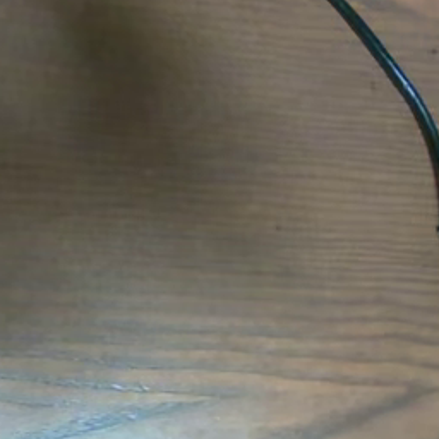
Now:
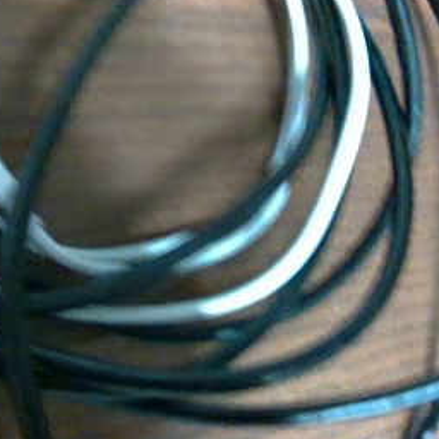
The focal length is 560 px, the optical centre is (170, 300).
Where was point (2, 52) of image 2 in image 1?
out of view
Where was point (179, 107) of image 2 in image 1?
out of view
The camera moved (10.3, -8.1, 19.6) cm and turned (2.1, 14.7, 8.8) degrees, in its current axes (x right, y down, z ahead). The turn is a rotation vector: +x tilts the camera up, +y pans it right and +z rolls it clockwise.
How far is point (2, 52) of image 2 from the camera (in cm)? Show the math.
Same point in image 1: out of view, so can't triangulate
Depth by eye: about 11.5 cm
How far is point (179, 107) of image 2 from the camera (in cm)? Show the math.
Same point in image 1: out of view, so can't triangulate
Depth by eye: about 13.2 cm
